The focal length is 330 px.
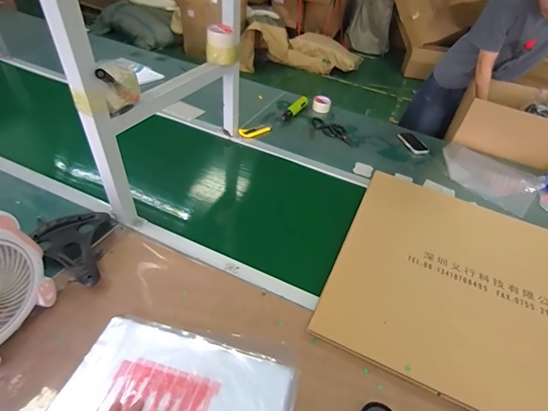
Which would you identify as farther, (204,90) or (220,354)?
(204,90)

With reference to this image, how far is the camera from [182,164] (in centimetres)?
134.7

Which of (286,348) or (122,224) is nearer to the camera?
(286,348)

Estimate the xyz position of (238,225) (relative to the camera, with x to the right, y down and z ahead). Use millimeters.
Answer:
(-152, 88, 1427)

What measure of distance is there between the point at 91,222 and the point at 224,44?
64.4cm

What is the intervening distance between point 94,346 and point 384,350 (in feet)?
1.958

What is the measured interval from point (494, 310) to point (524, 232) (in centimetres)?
36.1

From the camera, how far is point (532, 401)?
2.087 ft

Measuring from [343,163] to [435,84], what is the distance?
2.526 ft

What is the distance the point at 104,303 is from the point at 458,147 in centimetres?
139.5

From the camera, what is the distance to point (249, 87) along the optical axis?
1669mm

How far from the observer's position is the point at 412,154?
4.284 feet

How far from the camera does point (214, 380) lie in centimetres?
63.2

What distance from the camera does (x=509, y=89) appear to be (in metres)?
1.419

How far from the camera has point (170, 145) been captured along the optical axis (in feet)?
4.148

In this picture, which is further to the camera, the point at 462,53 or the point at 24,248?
the point at 462,53

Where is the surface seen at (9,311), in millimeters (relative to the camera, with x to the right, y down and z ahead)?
(-495, 199, 641)

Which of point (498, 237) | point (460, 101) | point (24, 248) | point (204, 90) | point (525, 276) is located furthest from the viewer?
point (460, 101)

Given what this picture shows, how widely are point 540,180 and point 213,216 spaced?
1.286m

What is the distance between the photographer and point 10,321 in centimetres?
64.1

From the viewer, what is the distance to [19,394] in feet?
1.988

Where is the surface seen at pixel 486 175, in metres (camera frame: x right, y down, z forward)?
(0.824, -0.116, 1.220)

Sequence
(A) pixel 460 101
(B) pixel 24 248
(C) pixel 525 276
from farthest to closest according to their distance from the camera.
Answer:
1. (A) pixel 460 101
2. (C) pixel 525 276
3. (B) pixel 24 248
